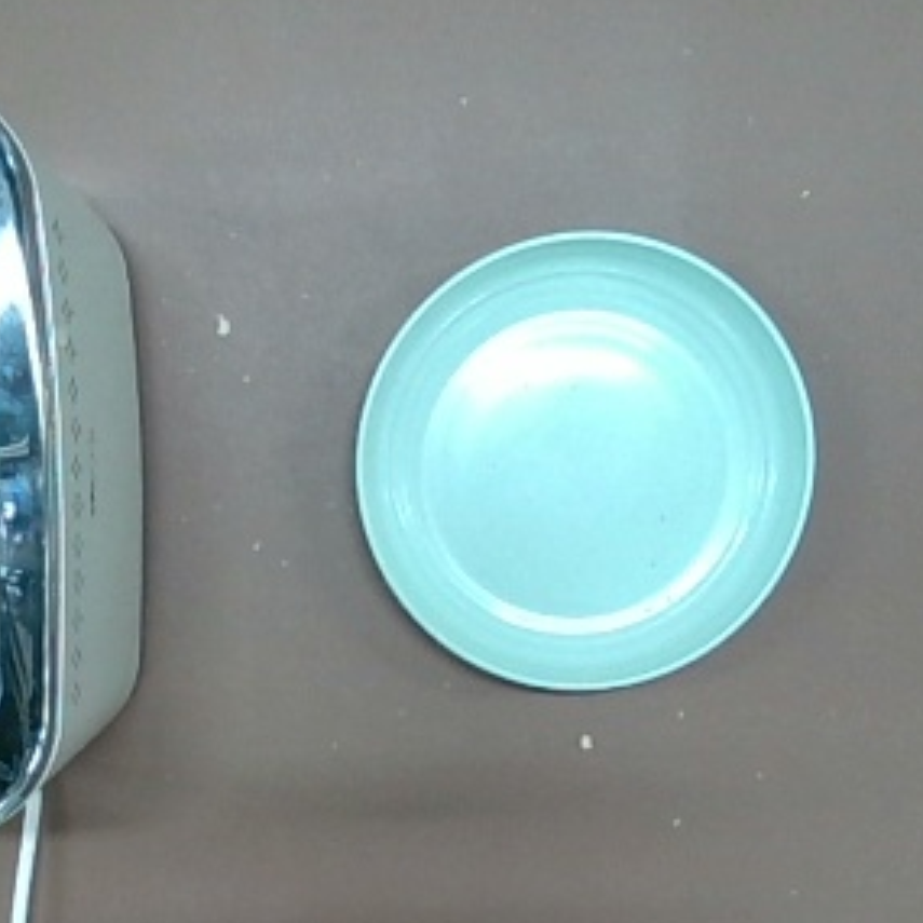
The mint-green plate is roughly 8 in across.
